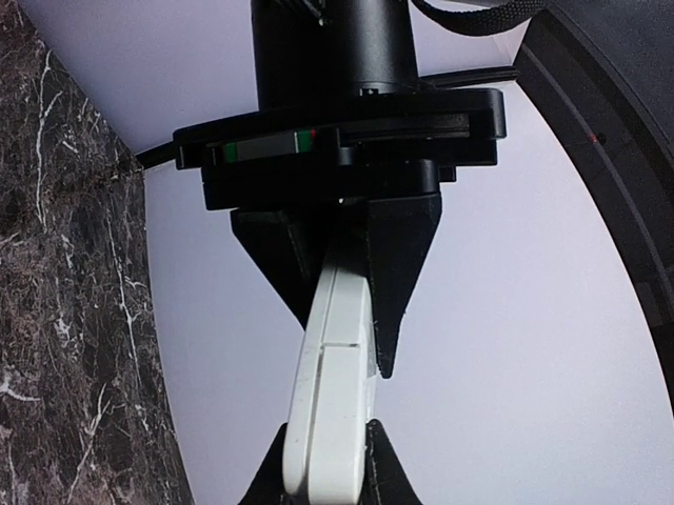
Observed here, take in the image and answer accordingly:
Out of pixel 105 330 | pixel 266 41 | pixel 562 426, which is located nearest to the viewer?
pixel 266 41

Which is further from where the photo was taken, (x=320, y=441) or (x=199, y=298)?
(x=199, y=298)

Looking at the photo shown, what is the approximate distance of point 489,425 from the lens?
52.2 centimetres

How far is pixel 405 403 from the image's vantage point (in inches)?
21.51

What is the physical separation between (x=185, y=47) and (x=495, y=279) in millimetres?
690

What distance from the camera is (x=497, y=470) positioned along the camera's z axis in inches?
19.34

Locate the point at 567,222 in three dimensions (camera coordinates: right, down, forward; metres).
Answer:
(0.504, -0.065, 0.642)

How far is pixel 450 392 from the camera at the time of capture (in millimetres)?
548

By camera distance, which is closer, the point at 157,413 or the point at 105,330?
the point at 105,330

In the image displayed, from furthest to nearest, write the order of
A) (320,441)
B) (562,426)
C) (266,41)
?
1. (562,426)
2. (266,41)
3. (320,441)

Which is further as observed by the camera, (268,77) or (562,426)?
(562,426)

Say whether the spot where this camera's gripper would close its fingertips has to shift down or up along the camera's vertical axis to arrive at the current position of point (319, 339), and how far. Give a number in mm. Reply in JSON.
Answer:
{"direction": "up", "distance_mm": 31}

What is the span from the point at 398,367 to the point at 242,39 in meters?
0.627

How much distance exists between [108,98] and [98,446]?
0.577 m

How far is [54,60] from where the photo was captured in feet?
1.251

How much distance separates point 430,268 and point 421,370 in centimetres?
17.9

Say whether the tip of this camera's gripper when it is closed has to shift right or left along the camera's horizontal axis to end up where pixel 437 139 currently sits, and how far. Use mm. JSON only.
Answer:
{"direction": "right", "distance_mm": 29}

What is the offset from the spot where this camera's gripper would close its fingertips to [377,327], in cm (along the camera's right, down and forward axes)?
(1.6, -2.7, 2.4)

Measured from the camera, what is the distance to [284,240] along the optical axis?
10.6cm

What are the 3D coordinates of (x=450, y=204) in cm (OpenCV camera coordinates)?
(23.6, -9.3, 66.2)

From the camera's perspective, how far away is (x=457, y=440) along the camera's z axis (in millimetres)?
518

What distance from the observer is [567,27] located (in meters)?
2.072

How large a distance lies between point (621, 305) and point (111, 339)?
0.922 meters

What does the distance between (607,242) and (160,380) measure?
918 millimetres

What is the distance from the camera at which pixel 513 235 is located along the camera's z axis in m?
0.637

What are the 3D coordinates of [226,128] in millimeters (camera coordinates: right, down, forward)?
(-29, -36, 98)

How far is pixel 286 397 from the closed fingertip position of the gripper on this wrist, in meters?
0.504
